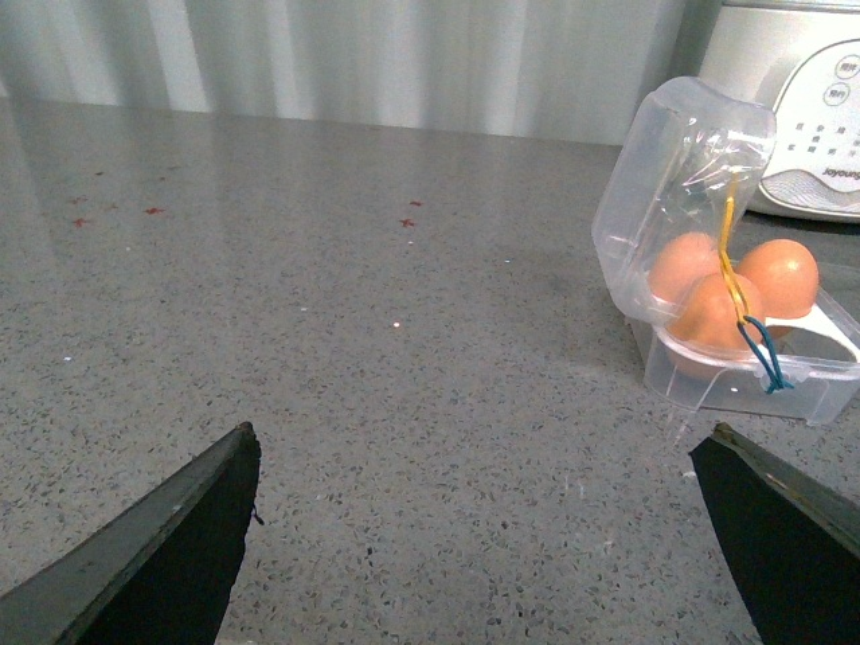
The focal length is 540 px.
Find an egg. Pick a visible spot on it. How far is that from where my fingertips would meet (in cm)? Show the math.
Where the fingertips would meet: pixel (476, 443), depth ≈ 10.2 cm
Egg: pixel (781, 268), depth ≈ 28.0 cm
Ahead = object depth - fingertip depth = 28.0 - 10.2 = 17.8 cm
Right of the fingertips ≈ 17.6 cm
Down from the fingertips ≈ -5.4 cm
Total distance = sqrt(ahead^2 + right^2 + down^2) = sqrt(17.8^2 + 17.6^2 + (-5.4)^2) = 25.6 cm
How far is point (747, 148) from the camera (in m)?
0.219
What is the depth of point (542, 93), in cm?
71.0
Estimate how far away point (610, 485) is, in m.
0.223
